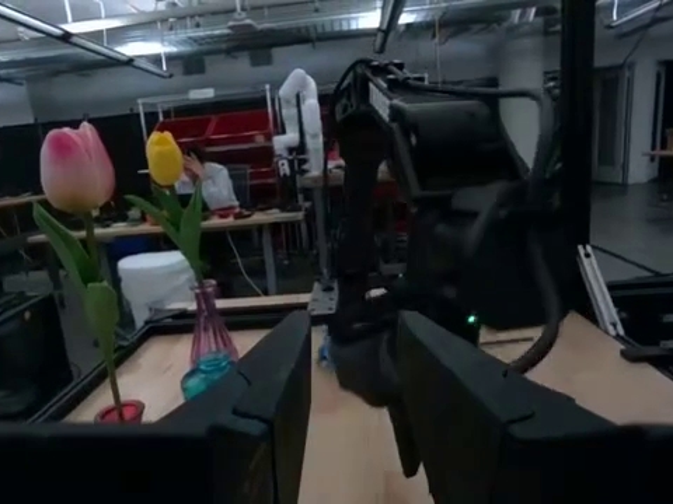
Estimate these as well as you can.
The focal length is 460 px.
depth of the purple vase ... 0.573 m.
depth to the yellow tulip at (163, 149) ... 0.465 m.
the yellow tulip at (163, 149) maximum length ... 0.056 m.
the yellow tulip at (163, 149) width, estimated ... 0.035 m.
